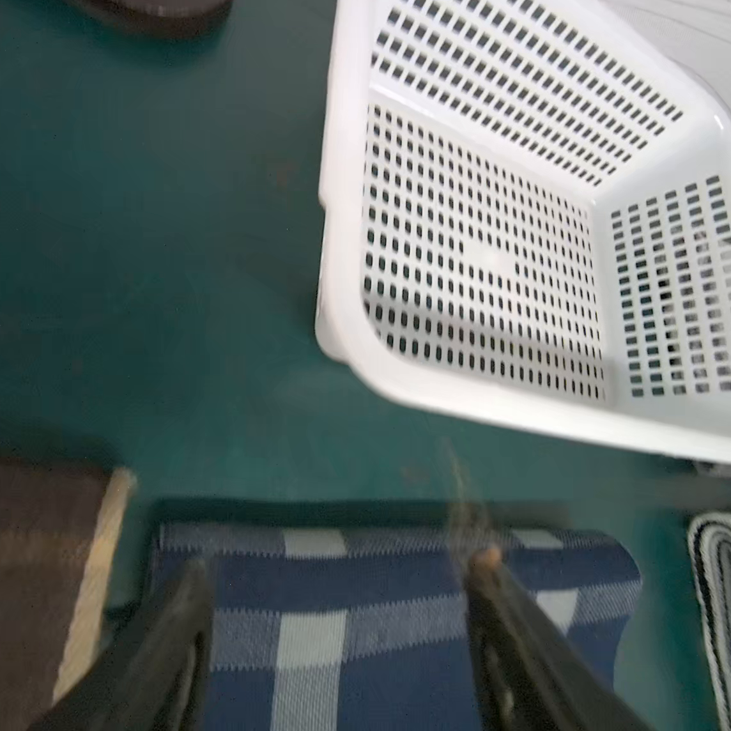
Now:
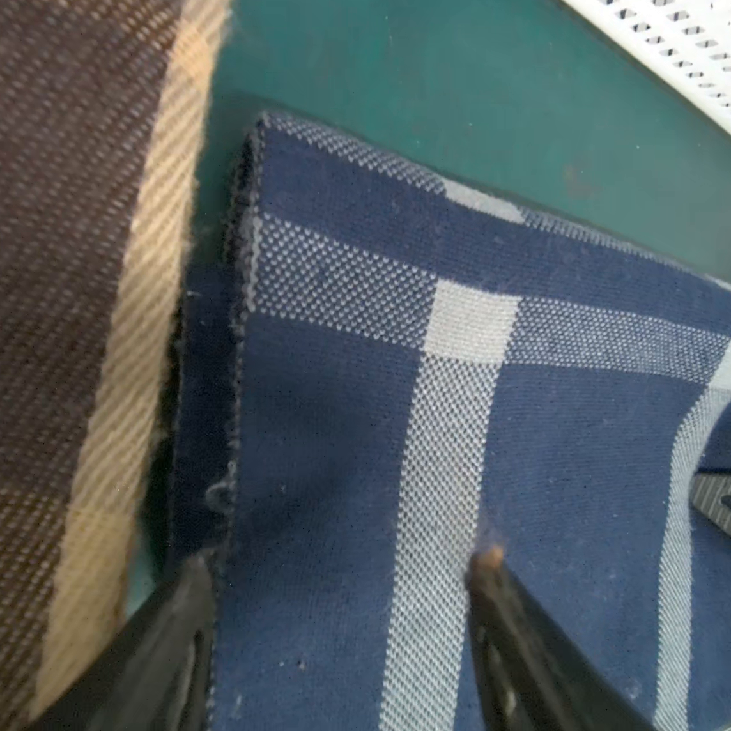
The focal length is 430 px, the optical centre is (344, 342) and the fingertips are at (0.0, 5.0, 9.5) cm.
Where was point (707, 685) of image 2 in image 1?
out of view
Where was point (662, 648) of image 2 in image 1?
out of view
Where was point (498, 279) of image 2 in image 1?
[328, 602]
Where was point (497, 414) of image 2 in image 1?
[344, 700]
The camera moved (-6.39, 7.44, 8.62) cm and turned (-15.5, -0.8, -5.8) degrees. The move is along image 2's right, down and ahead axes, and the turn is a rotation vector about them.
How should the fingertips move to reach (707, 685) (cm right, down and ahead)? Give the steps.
Same point in image 1: out of view, so can't triangulate
Depth by eye ≈ 21.0 cm
Right of the camera ≈ 17.8 cm
Down from the camera ≈ 15.8 cm
From the fingertips = (right, down, depth) - fingertips = (17.8, 15.8, 21.0) - (0.0, 5.0, 9.5) = (17.8, 10.8, 11.5) cm
Is that point where the fingertips would close? no
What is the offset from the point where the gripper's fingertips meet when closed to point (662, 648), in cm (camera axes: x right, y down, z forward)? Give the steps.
Same point in image 1: out of view, so can't triangulate
Depth by eye ≈ 19.3 cm
Right of the camera ≈ 14.3 cm
Down from the camera ≈ 12.9 cm
From the fingertips = (right, down, depth) - fingertips = (14.3, 12.9, 19.3) - (0.0, 5.0, 9.5) = (14.3, 7.9, 9.8) cm
Is that point where the fingertips would close? no
